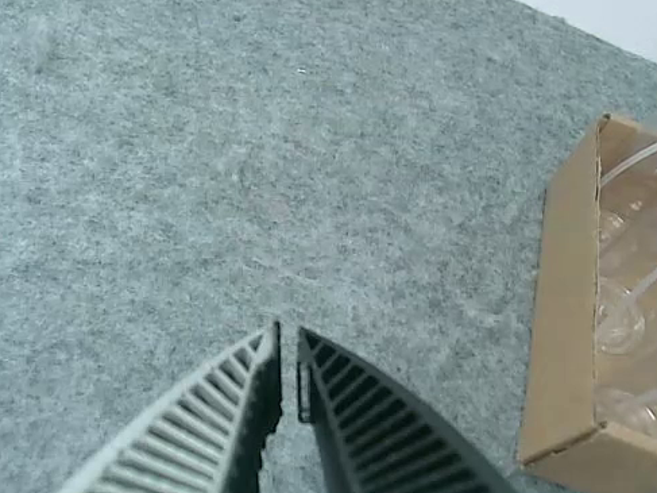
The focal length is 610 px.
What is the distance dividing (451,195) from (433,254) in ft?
0.149

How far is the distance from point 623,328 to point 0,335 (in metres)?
0.315

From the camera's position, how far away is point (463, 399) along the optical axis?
31.8 cm

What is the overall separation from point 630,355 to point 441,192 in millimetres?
141

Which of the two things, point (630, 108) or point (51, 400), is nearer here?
point (51, 400)

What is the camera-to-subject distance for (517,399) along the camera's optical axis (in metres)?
0.320

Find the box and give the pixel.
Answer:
[568, 296]

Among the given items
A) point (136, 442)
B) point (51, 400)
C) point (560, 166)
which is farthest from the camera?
point (560, 166)

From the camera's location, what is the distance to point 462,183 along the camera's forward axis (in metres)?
0.388

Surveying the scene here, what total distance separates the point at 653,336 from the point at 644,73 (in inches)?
9.10

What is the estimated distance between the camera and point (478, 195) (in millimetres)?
386

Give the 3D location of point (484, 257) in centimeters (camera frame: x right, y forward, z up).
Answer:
(9.4, 36.6, -0.7)

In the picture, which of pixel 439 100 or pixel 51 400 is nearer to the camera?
pixel 51 400

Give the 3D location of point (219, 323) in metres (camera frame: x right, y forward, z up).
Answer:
(-0.054, 0.303, -0.038)

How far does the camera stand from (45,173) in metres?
0.325

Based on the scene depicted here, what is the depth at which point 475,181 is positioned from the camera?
0.391 m

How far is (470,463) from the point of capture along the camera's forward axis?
0.295 ft

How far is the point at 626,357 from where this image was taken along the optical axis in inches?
12.99
